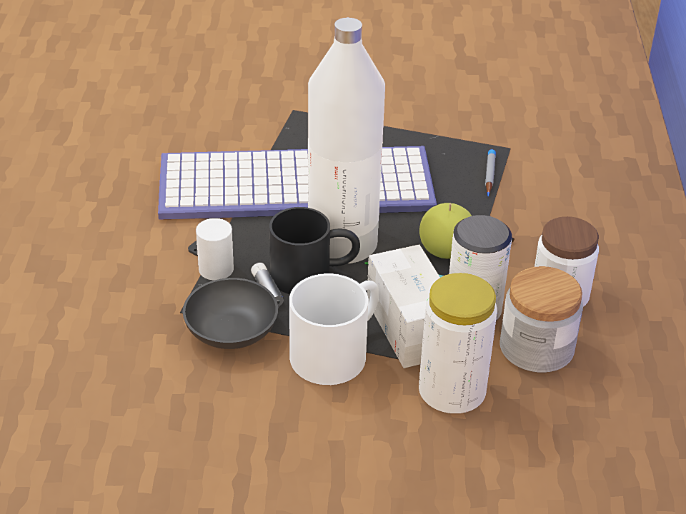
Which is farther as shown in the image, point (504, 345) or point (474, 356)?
point (504, 345)

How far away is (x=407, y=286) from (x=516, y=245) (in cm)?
23.2

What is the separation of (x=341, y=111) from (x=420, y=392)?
0.326 m

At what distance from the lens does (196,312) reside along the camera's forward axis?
1485 millimetres

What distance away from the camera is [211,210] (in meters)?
1.632

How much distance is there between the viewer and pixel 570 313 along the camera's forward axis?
54.83 inches

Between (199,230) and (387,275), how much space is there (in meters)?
0.239

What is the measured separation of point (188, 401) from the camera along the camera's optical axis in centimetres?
139.9

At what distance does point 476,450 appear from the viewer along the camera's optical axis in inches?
53.34

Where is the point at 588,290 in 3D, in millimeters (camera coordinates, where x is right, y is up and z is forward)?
(290, -40, 1509)

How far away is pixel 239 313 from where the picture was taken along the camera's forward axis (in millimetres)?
1500

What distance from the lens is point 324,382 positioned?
141.8 cm

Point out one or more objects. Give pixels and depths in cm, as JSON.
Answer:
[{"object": "mug", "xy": [330, 343], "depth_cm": 137.9}, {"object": "keyboard", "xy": [276, 183], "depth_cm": 167.2}]

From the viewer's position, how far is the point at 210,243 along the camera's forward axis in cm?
151.1

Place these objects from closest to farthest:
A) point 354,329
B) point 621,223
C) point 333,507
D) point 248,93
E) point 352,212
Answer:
point 333,507, point 354,329, point 352,212, point 621,223, point 248,93

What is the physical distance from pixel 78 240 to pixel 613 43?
906 millimetres

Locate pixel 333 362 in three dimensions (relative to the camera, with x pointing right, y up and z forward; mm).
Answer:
(-11, -115, 1398)

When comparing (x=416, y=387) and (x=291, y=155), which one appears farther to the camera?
(x=291, y=155)
